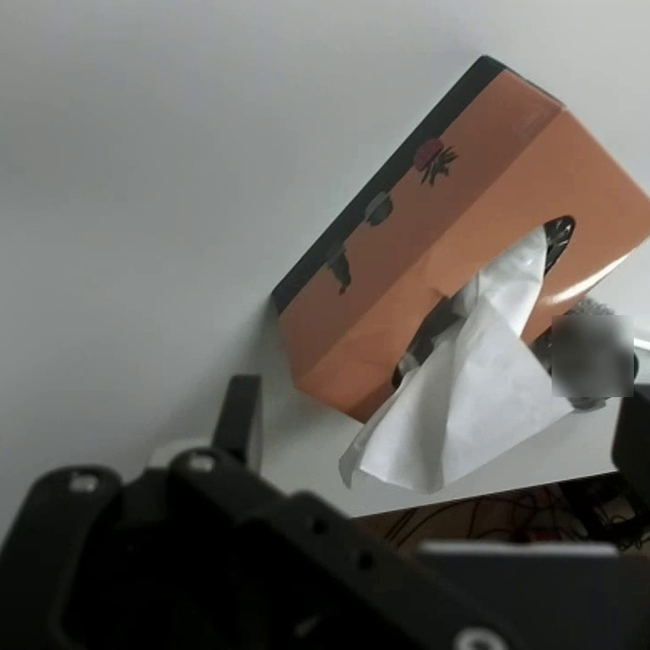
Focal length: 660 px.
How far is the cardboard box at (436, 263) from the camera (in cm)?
39.5
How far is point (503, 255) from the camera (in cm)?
40.9
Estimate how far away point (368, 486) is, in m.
0.701
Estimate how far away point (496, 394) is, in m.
0.351
